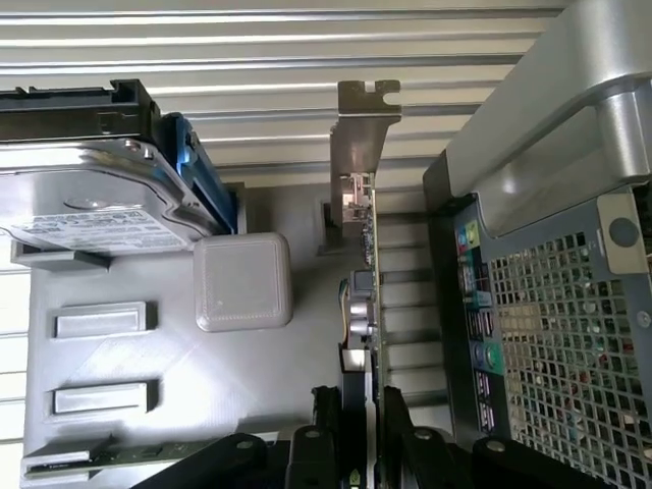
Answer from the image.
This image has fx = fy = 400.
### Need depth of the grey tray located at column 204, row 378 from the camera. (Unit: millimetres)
249mm

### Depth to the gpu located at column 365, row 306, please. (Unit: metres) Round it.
0.13m

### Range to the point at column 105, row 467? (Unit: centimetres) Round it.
21cm

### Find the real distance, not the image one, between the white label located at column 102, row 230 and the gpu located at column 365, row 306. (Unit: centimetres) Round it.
13cm

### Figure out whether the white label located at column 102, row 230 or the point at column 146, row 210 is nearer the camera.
the point at column 146, row 210

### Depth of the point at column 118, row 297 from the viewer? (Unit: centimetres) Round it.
25cm

